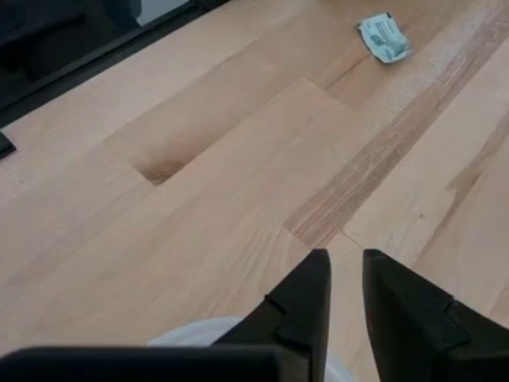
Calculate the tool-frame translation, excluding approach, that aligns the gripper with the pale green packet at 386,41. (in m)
0.052 m right / 0.061 m up.
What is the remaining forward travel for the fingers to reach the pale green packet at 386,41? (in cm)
23.8 cm.
